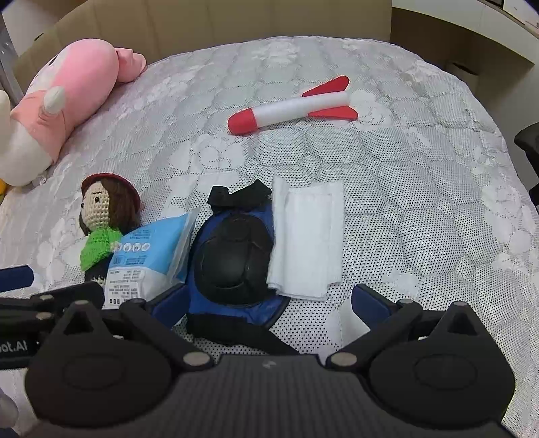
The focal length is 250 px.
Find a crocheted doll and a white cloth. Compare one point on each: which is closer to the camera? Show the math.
Crocheted doll: at (111, 202), depth ≈ 22.1 cm
White cloth: at (306, 262), depth ≈ 19.9 cm
Compare the depths: 19.9 < 22.1
Answer: white cloth
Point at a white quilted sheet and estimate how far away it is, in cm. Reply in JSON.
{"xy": [440, 219], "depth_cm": 22.1}
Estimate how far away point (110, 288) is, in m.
0.18
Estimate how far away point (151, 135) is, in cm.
35.5
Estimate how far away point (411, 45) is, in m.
0.92
